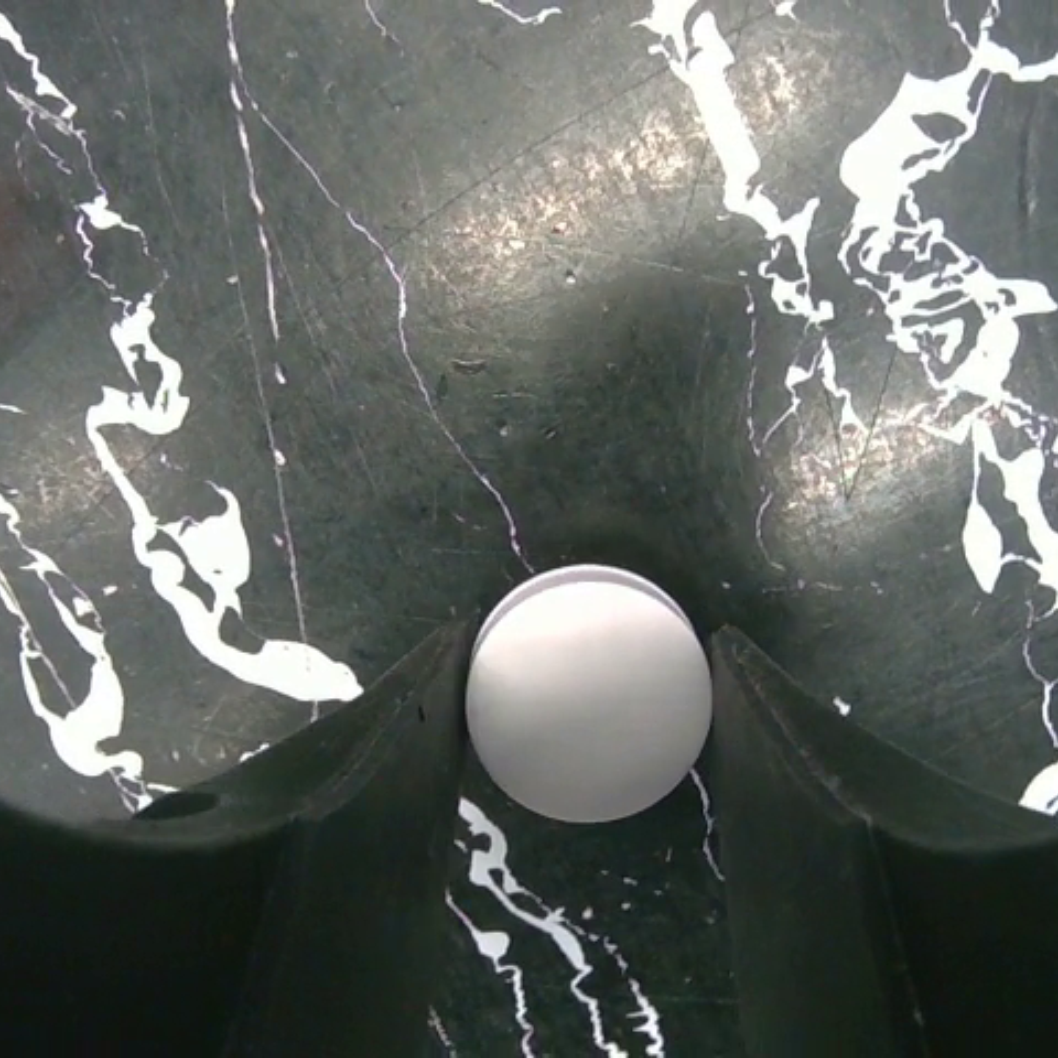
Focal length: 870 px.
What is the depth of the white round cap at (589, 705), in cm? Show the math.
Physical span ≈ 4.1 cm
Edge pixels: (589, 565), (589, 821)
Span in pixels = 821 - 565 = 256 px
Distance = focal length × physical span / span in pixels = 870 × 4.1 / 256 = 13.9 cm
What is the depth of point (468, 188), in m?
0.140
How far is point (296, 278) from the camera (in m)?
0.145
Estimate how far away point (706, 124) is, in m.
0.135
